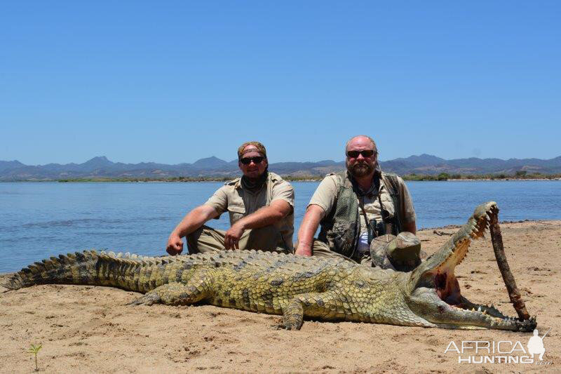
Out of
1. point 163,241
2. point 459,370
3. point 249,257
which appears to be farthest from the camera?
point 163,241

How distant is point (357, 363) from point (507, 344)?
1.12 m

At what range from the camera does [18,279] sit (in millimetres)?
6328

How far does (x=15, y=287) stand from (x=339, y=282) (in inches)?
150

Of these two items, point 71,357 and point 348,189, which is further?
point 348,189

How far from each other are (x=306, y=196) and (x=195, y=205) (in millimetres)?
8177

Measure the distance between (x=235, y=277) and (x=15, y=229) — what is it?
12.5m

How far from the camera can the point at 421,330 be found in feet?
14.5

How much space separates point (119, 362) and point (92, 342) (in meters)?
0.57

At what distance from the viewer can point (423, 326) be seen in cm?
449

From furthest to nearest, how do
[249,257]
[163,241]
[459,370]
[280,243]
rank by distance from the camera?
[163,241]
[280,243]
[249,257]
[459,370]

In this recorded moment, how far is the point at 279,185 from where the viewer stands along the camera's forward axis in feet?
21.9

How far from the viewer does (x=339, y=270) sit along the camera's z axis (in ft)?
16.4

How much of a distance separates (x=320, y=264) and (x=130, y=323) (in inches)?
70.7

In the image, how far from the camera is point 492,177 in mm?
75938

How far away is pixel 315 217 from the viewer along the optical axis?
594 centimetres

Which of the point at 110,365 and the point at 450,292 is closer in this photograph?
the point at 110,365

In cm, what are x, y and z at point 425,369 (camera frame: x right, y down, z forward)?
(96, 121, 362)

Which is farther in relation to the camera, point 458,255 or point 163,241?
point 163,241

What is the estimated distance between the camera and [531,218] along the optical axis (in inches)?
704

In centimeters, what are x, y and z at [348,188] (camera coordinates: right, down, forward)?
(77, 2, 620)

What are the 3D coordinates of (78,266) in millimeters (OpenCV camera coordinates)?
(-2376, 939, 6402)

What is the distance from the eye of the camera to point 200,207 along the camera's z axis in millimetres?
6586
